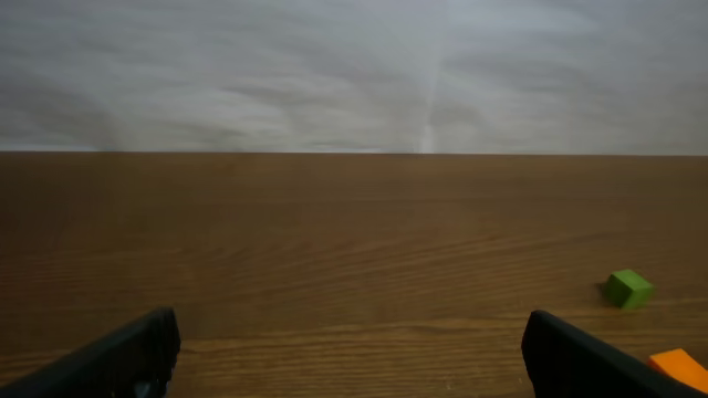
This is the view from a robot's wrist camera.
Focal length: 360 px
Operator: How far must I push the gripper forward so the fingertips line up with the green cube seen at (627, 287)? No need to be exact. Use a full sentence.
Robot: The fingertips would come level with the green cube seen at (627, 287) after a forward move of 21 cm.
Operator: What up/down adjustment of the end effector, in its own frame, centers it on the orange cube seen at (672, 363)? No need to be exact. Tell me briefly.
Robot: It's 18 cm down in the gripper's frame.
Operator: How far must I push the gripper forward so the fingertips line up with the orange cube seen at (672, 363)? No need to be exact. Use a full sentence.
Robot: The fingertips would come level with the orange cube seen at (672, 363) after a forward move of 14 cm.
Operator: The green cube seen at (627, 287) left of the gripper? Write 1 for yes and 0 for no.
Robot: 0
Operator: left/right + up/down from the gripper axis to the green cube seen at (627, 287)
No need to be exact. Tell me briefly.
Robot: You'd move 27 cm right and 16 cm down.
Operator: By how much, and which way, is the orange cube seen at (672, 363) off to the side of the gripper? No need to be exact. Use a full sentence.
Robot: The horizontal offset in the image from the tool tip to the orange cube seen at (672, 363) is 27 cm right.
